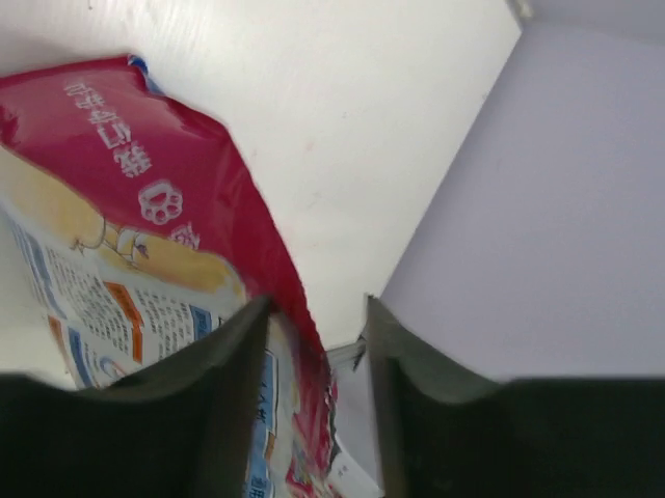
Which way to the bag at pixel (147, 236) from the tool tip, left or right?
left
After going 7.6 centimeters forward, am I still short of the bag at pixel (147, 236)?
No.
